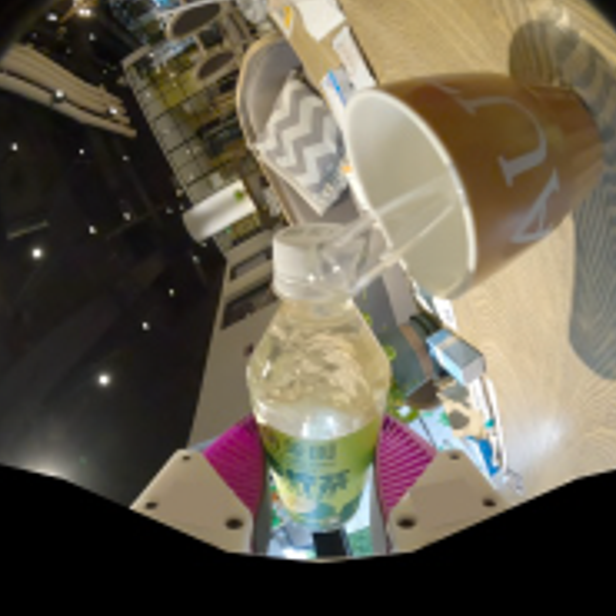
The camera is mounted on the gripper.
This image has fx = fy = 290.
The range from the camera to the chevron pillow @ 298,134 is 0.981 metres.
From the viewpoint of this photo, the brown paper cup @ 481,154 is 0.062 metres away.
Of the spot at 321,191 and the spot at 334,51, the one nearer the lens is the spot at 334,51.
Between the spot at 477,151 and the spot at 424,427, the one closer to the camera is the spot at 477,151.
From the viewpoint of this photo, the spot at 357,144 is 0.116 metres away.
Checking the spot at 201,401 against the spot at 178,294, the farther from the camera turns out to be the spot at 178,294.
